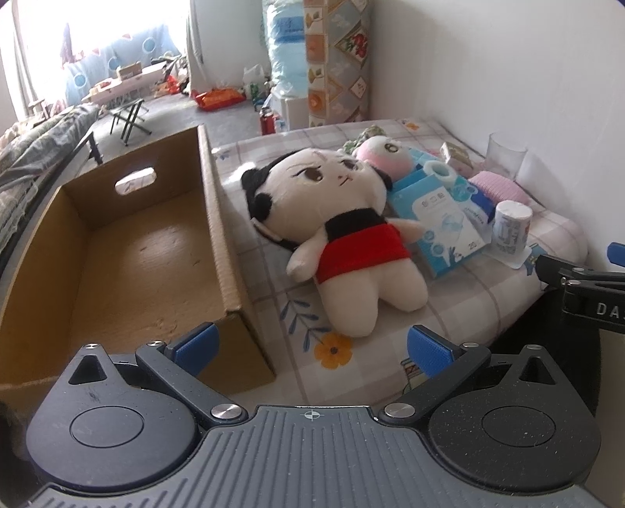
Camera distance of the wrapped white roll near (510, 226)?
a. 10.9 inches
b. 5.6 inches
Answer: a
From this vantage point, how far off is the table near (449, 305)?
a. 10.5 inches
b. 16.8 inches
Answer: a
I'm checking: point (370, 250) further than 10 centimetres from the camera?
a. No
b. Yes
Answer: b
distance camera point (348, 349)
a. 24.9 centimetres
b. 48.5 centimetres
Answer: a
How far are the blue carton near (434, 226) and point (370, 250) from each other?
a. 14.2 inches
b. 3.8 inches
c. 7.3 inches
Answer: b
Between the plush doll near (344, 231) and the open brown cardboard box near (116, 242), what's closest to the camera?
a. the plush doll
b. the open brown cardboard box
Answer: a
